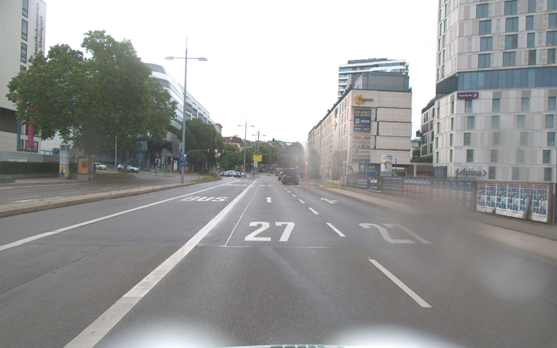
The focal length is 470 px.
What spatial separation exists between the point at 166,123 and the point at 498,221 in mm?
69278

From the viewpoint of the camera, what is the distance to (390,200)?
23.9 meters

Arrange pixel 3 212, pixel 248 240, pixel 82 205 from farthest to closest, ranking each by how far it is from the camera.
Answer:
pixel 82 205
pixel 3 212
pixel 248 240

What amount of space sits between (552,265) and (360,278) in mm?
3838

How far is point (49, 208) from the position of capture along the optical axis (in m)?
17.2

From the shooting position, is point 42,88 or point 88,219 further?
point 42,88

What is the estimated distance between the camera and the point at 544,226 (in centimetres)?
1116

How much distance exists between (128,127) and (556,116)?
69236mm

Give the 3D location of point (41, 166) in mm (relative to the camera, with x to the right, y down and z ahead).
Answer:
(-29141, -580, 56607)

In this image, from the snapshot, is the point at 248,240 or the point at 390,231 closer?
the point at 248,240

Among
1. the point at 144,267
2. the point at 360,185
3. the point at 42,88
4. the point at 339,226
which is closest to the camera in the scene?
the point at 144,267

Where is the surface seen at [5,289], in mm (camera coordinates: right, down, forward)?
(-3566, 1454, 6018)

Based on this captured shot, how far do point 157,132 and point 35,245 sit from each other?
224 ft

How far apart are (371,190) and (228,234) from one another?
63.9 ft

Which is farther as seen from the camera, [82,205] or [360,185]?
[360,185]

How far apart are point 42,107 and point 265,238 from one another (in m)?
49.5

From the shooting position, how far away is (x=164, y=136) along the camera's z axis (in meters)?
76.5

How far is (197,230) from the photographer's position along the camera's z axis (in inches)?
472

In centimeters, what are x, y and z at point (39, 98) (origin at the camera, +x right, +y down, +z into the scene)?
(-2719, -771, 5218)

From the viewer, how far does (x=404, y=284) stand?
656 cm

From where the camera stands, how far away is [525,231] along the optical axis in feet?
38.9

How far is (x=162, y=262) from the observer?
7789 mm

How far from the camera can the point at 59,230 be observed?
1156cm
